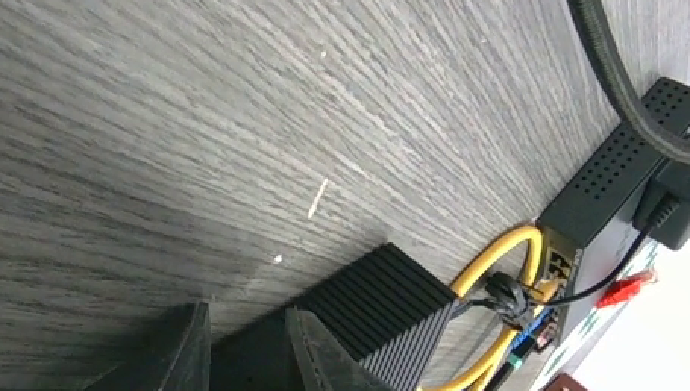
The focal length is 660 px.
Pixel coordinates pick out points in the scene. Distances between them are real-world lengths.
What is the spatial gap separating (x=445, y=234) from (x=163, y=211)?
0.141 metres

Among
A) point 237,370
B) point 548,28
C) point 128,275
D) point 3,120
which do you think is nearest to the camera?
point 3,120

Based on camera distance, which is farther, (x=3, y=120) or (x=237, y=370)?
(x=237, y=370)

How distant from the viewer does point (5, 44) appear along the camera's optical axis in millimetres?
80

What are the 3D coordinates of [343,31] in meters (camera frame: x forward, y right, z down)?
(0.133, -0.001, -0.033)

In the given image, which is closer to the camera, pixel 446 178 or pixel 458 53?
pixel 458 53

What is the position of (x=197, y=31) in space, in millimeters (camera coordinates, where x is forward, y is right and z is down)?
(104, -24, -26)

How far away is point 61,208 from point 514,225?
234 millimetres

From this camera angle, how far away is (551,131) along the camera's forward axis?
0.266 meters

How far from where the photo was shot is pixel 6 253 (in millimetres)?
97

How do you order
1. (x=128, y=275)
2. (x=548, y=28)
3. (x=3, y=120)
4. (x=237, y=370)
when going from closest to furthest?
1. (x=3, y=120)
2. (x=128, y=275)
3. (x=237, y=370)
4. (x=548, y=28)

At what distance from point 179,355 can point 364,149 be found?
0.080 meters

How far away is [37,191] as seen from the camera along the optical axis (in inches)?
3.74

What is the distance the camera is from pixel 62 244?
0.105 meters

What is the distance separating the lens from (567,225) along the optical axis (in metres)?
0.320

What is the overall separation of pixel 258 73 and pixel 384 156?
0.061 m

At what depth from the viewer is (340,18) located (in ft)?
0.429

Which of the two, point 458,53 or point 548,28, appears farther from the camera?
point 548,28

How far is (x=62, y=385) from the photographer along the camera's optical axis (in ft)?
0.407

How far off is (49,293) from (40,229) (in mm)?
15

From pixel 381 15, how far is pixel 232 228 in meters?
0.054

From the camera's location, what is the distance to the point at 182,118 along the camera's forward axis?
0.111 meters

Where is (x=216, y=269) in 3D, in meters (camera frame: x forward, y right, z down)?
(0.144, -0.029, 0.016)
